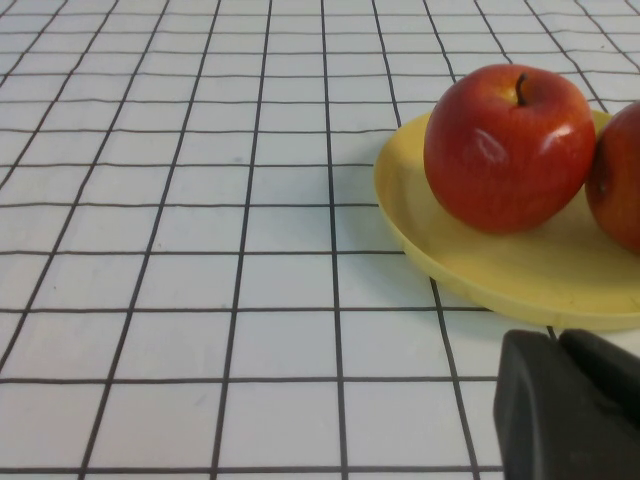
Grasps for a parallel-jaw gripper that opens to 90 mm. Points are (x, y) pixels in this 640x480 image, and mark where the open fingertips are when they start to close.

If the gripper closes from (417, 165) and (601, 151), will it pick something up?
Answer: Yes

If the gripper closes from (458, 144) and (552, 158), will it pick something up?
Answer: No

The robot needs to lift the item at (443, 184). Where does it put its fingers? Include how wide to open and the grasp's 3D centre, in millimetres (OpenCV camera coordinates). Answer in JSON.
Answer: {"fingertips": [[412, 135], [604, 168]], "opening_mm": 90, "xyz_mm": [91, -47, 294]}

